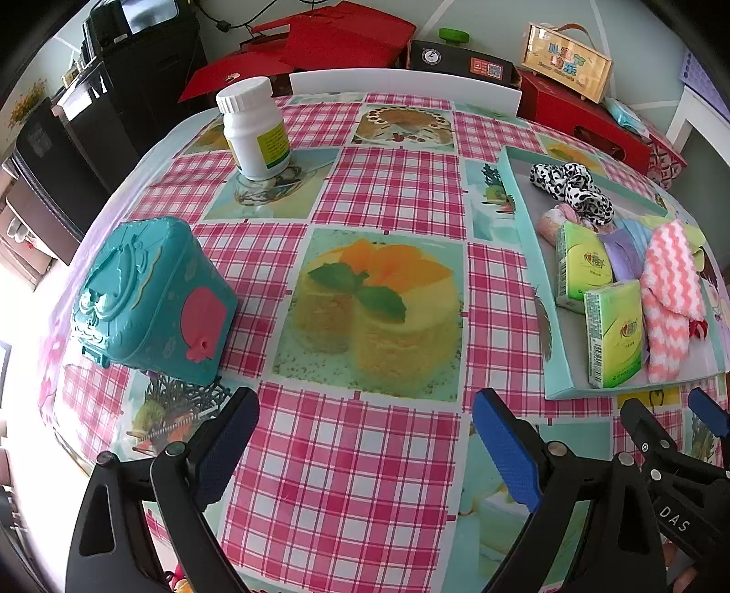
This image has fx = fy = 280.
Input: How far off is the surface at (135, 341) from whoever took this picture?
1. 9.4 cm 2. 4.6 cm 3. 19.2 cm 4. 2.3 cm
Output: 1
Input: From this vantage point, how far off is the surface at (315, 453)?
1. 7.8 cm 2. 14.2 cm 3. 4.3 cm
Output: 2
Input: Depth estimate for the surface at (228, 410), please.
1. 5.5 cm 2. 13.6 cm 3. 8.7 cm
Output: 3
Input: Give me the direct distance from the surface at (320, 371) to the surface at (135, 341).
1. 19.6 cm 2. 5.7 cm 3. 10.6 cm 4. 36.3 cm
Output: 3
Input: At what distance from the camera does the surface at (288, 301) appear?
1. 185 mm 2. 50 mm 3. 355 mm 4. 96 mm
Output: 1
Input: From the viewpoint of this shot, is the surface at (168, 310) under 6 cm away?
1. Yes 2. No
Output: 2
